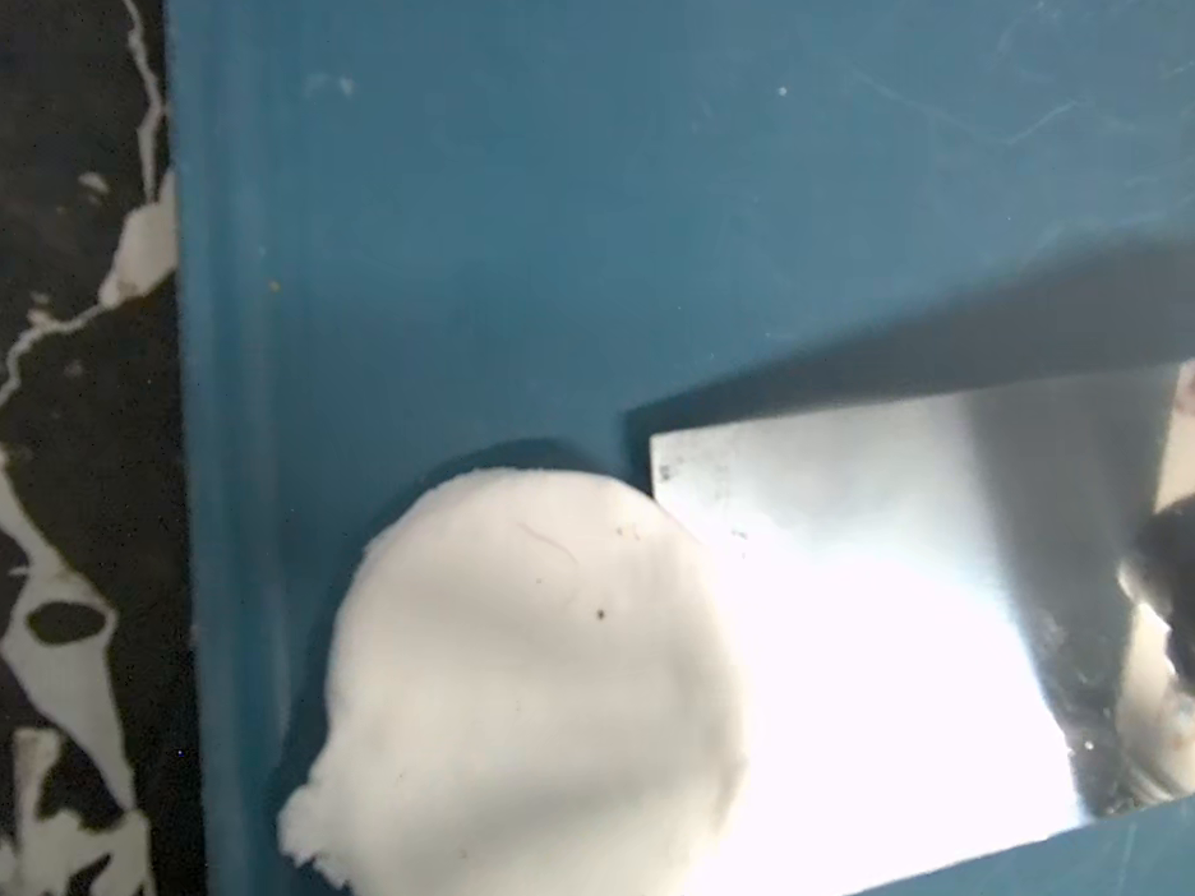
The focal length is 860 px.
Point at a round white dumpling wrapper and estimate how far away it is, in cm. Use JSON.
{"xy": [526, 775], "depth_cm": 10.6}
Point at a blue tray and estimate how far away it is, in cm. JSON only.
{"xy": [723, 68], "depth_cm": 12.8}
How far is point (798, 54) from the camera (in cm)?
13.5
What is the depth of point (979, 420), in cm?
14.5
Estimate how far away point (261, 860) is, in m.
0.098
